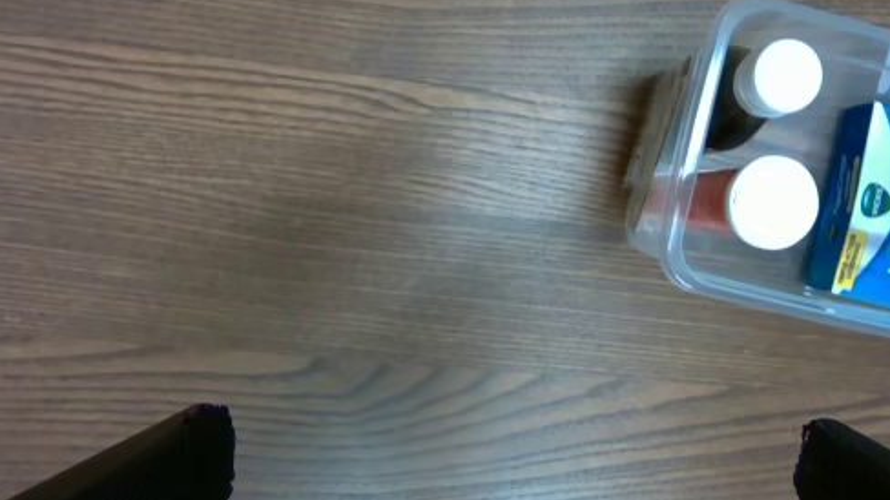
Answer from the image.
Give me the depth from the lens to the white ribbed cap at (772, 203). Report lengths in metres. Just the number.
0.214
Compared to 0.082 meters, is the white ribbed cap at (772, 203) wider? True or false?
False.
